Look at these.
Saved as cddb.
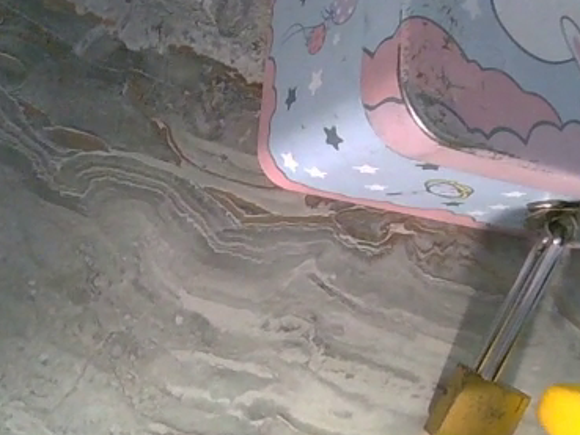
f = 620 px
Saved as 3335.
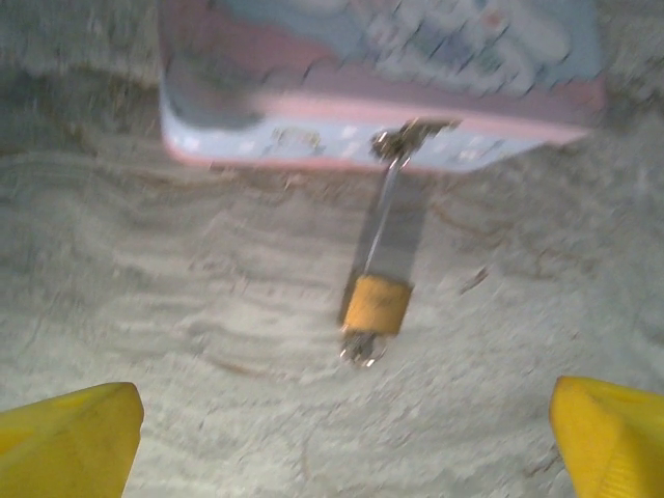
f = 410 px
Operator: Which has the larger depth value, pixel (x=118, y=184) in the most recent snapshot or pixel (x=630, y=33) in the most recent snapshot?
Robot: Comparing how far pixel (x=118, y=184) in the most recent snapshot and pixel (x=630, y=33) in the most recent snapshot are from the camera, the farther is pixel (x=630, y=33) in the most recent snapshot.
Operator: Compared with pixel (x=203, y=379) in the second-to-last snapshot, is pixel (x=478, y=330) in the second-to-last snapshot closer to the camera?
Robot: no
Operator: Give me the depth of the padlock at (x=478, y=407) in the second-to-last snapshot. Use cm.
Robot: In camera coordinates, the padlock at (x=478, y=407) in the second-to-last snapshot has a depth of 20.3 centimetres.
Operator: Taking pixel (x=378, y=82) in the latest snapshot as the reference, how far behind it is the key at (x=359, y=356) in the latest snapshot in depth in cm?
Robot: Taking pixel (x=378, y=82) in the latest snapshot as the reference, the key at (x=359, y=356) in the latest snapshot is farther away by 7.2 centimetres.
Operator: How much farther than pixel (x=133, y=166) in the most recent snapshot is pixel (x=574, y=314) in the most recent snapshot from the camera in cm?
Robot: Along the optical axis, pixel (x=574, y=314) in the most recent snapshot is offset behind pixel (x=133, y=166) in the most recent snapshot by 9.7 centimetres.
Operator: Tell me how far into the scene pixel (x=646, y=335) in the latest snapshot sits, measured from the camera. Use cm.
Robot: From where the picture was taken, pixel (x=646, y=335) in the latest snapshot is about 28.5 centimetres away.
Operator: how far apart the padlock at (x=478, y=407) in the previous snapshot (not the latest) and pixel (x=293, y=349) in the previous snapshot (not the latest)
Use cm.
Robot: The real-world distance between the padlock at (x=478, y=407) in the previous snapshot (not the latest) and pixel (x=293, y=349) in the previous snapshot (not the latest) is approximately 6.5 centimetres.
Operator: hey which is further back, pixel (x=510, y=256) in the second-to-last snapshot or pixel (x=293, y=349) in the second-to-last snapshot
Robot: Given pixel (x=510, y=256) in the second-to-last snapshot and pixel (x=293, y=349) in the second-to-last snapshot, the farther one from the lens is pixel (x=510, y=256) in the second-to-last snapshot.
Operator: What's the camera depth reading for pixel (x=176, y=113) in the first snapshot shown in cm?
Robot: Along the camera's viewing axis, pixel (x=176, y=113) in the first snapshot shown is 18.0 centimetres out.
